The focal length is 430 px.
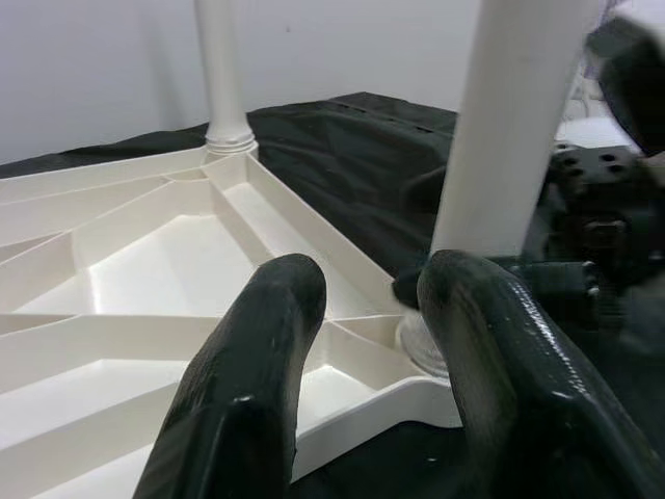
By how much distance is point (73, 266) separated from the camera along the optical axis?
0.258m

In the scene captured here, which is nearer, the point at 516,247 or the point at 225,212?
the point at 516,247

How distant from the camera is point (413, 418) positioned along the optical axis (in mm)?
190

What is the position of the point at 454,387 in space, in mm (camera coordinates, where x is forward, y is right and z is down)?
(79, 22, 26)

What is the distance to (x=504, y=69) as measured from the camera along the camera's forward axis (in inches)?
4.65

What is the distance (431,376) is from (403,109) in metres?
0.488

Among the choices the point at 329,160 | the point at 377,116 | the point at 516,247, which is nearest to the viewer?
the point at 516,247

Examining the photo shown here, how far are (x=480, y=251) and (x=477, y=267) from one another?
0.073 metres

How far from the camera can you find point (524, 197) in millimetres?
138

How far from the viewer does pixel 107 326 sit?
0.201 m

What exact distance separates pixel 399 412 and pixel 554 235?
9.9 cm

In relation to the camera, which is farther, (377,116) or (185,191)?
(377,116)

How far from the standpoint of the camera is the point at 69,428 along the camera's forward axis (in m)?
0.156

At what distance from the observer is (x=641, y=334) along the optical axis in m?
0.232

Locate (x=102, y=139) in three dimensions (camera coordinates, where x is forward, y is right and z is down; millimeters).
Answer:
(479, -270, -125)

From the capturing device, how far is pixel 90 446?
16.0 centimetres

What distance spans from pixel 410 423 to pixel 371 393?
22mm

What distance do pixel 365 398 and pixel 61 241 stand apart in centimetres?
21.3

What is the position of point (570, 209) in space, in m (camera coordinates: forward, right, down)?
(0.163, 0.089, -0.015)

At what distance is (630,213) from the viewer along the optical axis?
0.151 m

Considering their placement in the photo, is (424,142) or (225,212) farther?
(424,142)

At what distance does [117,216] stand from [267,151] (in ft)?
0.620

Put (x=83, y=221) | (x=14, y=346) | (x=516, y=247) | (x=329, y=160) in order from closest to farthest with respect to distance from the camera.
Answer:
(x=516, y=247) → (x=14, y=346) → (x=83, y=221) → (x=329, y=160)
